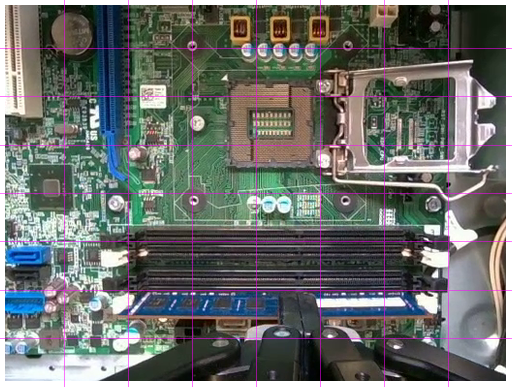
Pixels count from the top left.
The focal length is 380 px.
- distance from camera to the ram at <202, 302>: 181 mm
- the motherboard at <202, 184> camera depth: 191 mm
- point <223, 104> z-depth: 187 mm
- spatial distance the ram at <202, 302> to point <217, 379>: 80 mm
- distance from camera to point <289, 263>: 188 mm
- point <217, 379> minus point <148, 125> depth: -88 mm
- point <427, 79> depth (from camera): 180 mm
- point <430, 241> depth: 174 mm
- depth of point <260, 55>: 179 mm
